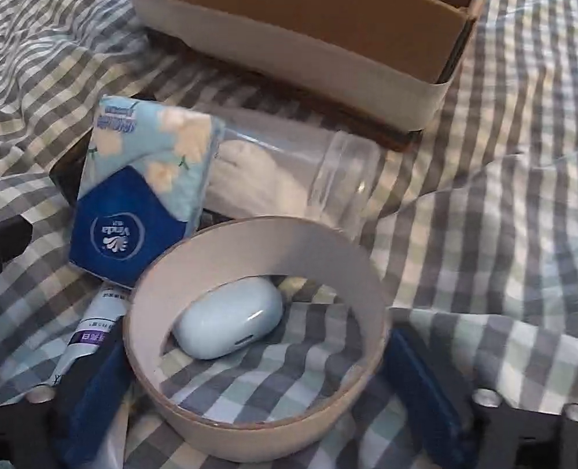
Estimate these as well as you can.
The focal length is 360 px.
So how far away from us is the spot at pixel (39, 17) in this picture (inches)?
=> 9.3 inches
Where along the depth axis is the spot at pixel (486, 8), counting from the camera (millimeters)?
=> 241 millimeters
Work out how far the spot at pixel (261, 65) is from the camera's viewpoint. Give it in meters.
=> 0.191 meters
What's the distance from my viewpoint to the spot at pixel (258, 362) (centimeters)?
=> 12.9 centimeters
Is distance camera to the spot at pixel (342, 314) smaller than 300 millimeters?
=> yes
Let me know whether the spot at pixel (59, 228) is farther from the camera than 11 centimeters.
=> yes
